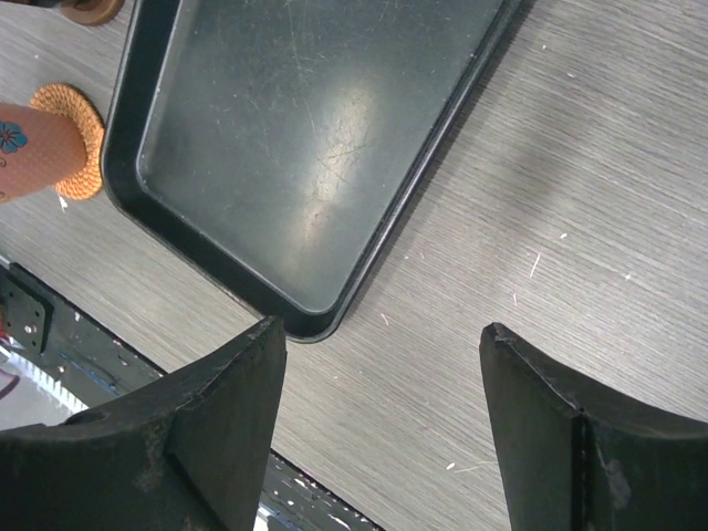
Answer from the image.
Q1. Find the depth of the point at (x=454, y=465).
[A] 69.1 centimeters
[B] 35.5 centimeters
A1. B

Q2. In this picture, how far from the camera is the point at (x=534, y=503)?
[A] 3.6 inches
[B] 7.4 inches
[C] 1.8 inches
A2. A

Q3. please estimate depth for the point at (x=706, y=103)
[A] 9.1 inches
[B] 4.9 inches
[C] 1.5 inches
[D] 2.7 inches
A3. A

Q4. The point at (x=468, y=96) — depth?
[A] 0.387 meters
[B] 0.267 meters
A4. B

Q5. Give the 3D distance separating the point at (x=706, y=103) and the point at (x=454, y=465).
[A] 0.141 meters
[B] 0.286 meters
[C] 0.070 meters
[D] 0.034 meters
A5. B

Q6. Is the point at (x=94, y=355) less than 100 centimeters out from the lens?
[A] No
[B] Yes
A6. B

